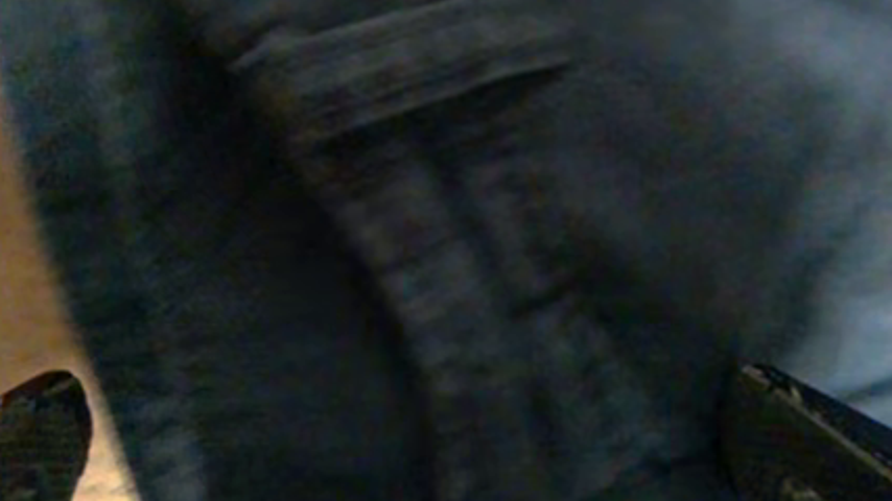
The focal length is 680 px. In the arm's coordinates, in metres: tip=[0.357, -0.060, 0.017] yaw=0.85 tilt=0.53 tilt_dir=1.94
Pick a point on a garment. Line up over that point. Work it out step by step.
Garment: at (441, 220)
Spot straight below the gripper: (368, 361)
Error right in the picture ≈ 0.014 m
Error up in the picture ≈ 0.024 m
Picture right, in the arm's axes = (cos(yaw), sin(yaw)) = (cos(0.85), sin(0.85)) = (0.660, 0.751)
Picture up, in the arm's axes = (-sin(yaw), cos(yaw)) = (-0.751, 0.660)
Move = error right · picture right + error up · picture up = 0.014 · (0.660, 0.751) + 0.024 · (-0.751, 0.660) = (-0.009, 0.026) m
New position = tip + move = (0.357, -0.060) + (-0.009, 0.026) = (0.348, -0.034) m
Distance to move = √((-0.009)² + 0.026²) = 0.028 m
Lined up before the move (within 0.02 m)? 0.028 ≥ 0.02, so no
